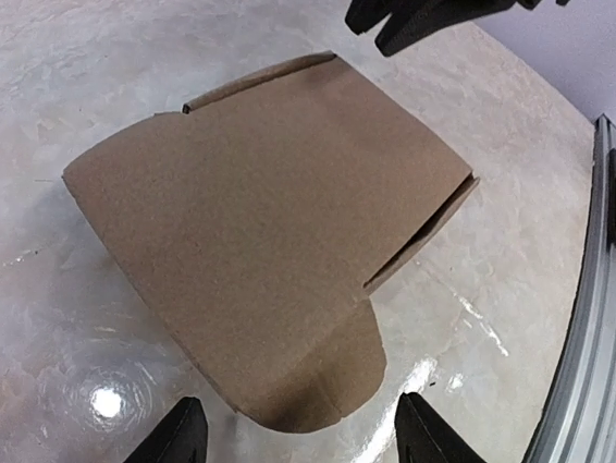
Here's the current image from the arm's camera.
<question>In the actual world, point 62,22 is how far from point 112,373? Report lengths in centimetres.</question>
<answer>29.0 cm.</answer>
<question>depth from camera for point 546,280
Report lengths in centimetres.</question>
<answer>25.3 cm.</answer>
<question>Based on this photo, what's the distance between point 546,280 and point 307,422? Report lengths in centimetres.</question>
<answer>22.9 cm.</answer>
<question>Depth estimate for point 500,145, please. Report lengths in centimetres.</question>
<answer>31.9 cm.</answer>
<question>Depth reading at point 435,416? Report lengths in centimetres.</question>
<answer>8.0 cm.</answer>
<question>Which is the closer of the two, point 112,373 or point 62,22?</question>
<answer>Point 112,373.</answer>
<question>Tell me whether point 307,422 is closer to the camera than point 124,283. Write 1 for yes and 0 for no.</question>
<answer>1</answer>
